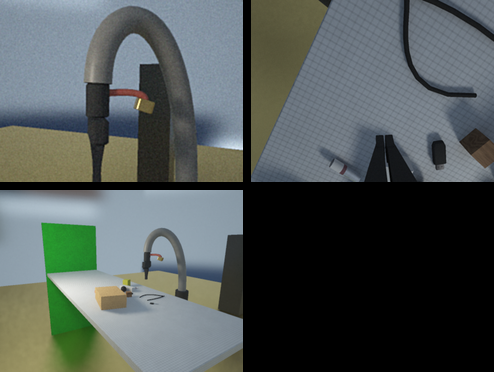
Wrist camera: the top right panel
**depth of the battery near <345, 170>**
approximately 26.0 centimetres

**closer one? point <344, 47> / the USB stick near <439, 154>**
point <344, 47>

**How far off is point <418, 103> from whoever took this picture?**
approximately 24.6 centimetres

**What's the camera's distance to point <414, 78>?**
approximately 23.6 centimetres

